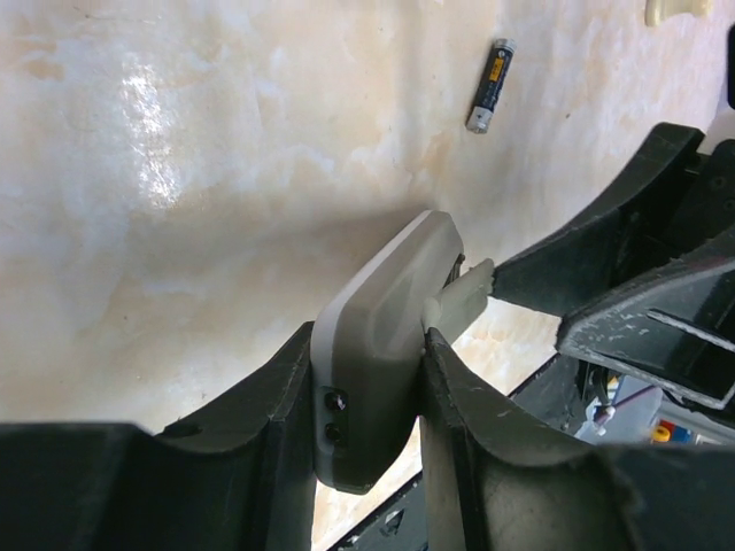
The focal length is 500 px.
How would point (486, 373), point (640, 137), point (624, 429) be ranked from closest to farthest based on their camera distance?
point (486, 373)
point (640, 137)
point (624, 429)

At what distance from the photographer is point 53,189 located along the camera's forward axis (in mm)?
117

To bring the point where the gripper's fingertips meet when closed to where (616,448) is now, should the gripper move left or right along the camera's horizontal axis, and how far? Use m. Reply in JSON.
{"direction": "right", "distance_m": 0.017}

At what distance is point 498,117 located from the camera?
0.248 meters

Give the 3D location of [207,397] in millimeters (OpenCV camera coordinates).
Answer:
(-52, 39, 159)

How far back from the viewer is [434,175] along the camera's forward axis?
222 millimetres

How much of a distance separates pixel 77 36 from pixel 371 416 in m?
0.109

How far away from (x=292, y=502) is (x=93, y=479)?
0.161 feet

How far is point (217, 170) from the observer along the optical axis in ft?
0.479

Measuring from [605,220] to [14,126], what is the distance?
0.209m

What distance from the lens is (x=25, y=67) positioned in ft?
0.350

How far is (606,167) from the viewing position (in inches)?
14.72

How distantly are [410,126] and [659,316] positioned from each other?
0.118 meters

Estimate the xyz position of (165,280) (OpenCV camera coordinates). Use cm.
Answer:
(-5.8, 0.1, 14.3)

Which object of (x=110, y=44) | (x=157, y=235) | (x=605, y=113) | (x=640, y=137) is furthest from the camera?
(x=640, y=137)

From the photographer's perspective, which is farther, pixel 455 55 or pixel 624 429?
pixel 624 429

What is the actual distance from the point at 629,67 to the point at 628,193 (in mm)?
196

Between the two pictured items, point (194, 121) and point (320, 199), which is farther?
point (320, 199)

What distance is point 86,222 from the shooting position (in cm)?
12.4

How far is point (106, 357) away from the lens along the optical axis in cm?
13.6

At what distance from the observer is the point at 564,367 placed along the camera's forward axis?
418 millimetres

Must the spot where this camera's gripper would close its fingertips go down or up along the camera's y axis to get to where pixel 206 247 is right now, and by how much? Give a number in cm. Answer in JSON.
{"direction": "up", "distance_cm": 2.8}

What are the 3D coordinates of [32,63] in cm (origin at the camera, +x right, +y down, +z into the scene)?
(-7.3, -4.6, 10.7)

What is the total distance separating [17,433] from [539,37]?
28.3 cm

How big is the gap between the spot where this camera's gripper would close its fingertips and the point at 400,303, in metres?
0.027

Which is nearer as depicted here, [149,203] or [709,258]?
[149,203]

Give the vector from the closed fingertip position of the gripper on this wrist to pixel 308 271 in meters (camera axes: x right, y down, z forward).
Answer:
(-0.022, -0.021, 0.033)
